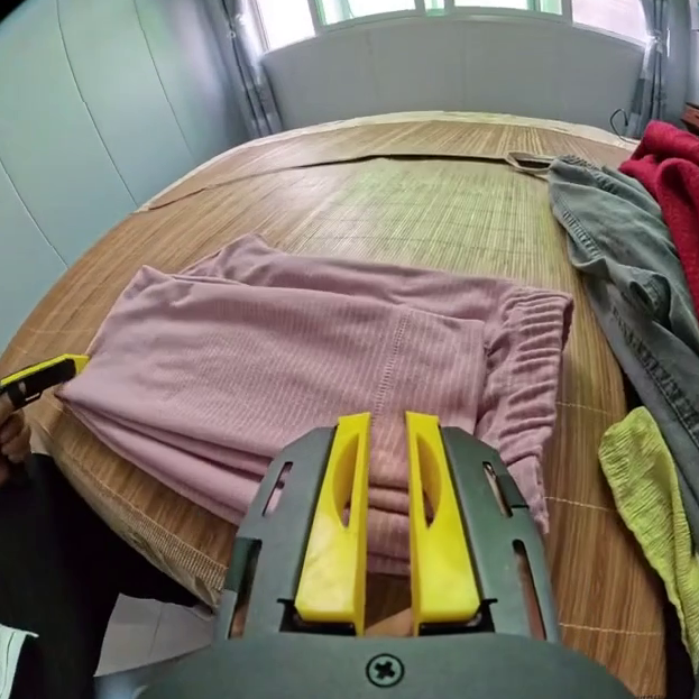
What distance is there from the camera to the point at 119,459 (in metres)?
0.25

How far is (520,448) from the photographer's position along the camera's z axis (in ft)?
0.45

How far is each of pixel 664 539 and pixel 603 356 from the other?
0.16 m

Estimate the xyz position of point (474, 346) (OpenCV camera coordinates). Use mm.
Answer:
(84, -5, 205)

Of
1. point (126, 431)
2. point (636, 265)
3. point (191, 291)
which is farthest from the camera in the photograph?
point (191, 291)

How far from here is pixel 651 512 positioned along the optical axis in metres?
0.11

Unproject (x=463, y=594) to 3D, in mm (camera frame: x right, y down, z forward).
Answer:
(23, 50, 49)

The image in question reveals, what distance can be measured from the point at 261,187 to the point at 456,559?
86.2cm

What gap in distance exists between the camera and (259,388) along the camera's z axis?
241 mm

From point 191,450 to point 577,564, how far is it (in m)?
0.28

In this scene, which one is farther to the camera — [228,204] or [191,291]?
[228,204]

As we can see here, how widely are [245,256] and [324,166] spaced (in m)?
0.52

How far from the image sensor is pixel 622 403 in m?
0.18

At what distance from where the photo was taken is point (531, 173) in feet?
1.76

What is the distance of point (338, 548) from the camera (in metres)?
0.06

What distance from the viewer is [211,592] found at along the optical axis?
0.542 ft

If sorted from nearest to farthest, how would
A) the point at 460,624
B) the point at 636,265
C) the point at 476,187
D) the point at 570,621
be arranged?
the point at 460,624 → the point at 570,621 → the point at 636,265 → the point at 476,187

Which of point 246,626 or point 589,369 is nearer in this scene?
point 246,626

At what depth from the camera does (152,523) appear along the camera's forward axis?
0.649 feet

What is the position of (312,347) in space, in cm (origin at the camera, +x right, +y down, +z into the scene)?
(-3.0, -0.2, 25.3)

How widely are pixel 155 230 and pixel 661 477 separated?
3.632 ft

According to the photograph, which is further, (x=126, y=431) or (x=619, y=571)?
(x=126, y=431)

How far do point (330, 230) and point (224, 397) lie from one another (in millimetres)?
308
